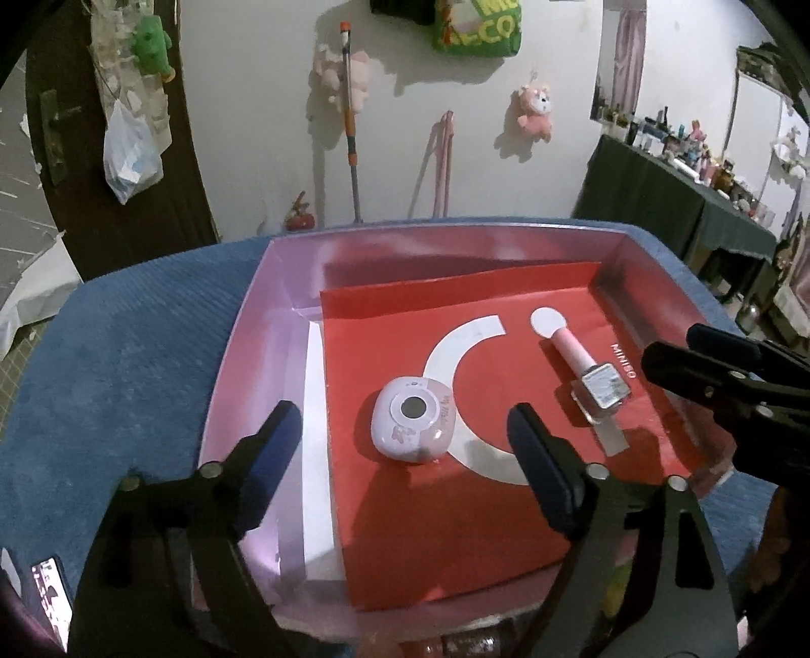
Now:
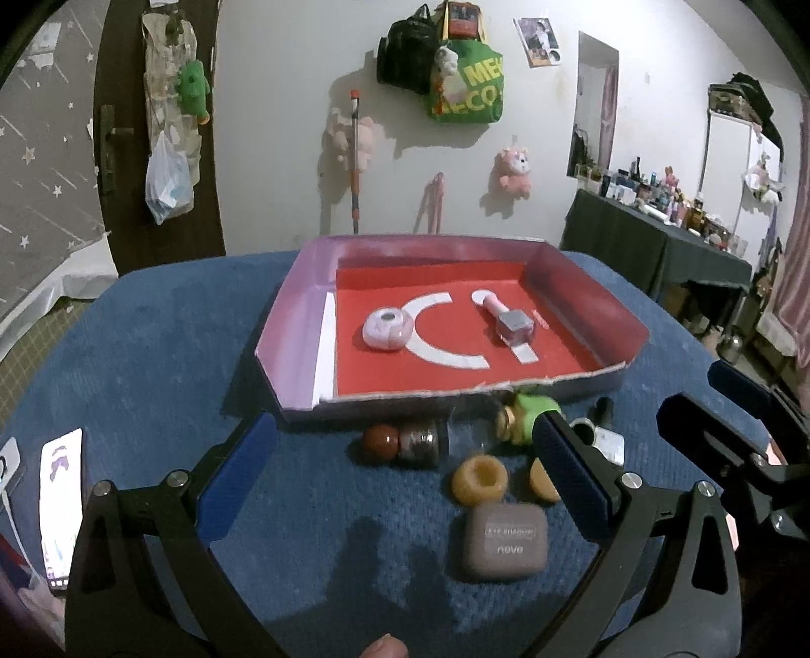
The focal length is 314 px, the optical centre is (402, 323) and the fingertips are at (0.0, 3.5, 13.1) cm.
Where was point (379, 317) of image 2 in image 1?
[398, 406]
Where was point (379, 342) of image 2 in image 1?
[402, 455]
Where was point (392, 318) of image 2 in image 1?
[420, 412]
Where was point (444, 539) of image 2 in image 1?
out of view
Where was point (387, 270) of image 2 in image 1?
[402, 285]
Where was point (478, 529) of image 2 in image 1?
out of view
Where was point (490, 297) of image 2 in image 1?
[562, 330]
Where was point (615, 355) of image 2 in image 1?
[712, 431]
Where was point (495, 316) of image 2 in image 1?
[574, 371]
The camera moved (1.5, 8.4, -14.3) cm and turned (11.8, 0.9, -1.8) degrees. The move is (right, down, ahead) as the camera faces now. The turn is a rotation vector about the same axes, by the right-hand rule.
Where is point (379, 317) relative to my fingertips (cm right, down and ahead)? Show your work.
Match in image 1: (398, 406)
Lens distortion: small
Without the rotation = (398, 406) rotated by (-11.8, -0.9, 1.8) degrees = (389, 480)
Disparity in y = 480 − 317 = 163 px
Pixels from centre = 480 − 323 = 157 px
Depth = (focal length × move down − pixels from centre × move ahead) ÷ disparity = (314 × 8.4 − 157 × (-14.3)) ÷ 163 = (2637.6 − (-2245.1)) ÷ 163 = 4882.7 ÷ 163 = 30.0 cm
Right of the camera = (x − centre x) × depth ÷ focal length = (379 − 402) × 30.0 ÷ 314 = -2.2 cm
Down from the camera = (y − centre y) × depth ÷ focal length = (317 − 323) × 30.0 ÷ 314 = -0.6 cm
From the fingertips = (right, down, depth) − fingertips = (-2.2, -0.6, 30.0) − (0.0, 3.5, 13.1) = (-2.2, -4.1, 16.9) cm
Would the fingertips close on that exact spot? no
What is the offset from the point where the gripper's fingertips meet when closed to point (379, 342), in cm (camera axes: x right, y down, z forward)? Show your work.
Match in image 1: (402, 455)
Lens distortion: small
Without the rotation = (402, 455) rotated by (-11.8, -0.9, 1.8) degrees = (391, 539)
Disparity in y = 539 − 342 = 197 px
Pixels from centre = 539 − 323 = 216 px
Depth = (focal length × move down − pixels from centre × move ahead) ÷ disparity = (314 × 8.4 − 216 × (-14.3)) ÷ 197 = (2637.6 − (-3088.8)) ÷ 197 = 5726.4 ÷ 197 = 29.1 cm
Right of the camera = (x − centre x) × depth ÷ focal length = (379 − 402) × 29.1 ÷ 314 = -2.1 cm
Down from the camera = (y − centre y) × depth ÷ focal length = (342 − 323) × 29.1 ÷ 314 = 1.8 cm
From the fingertips = (right, down, depth) − fingertips = (-2.1, 1.8, 29.1) − (0.0, 3.5, 13.1) = (-2.1, -1.7, 16.0) cm
Would the fingertips close on that exact spot? no
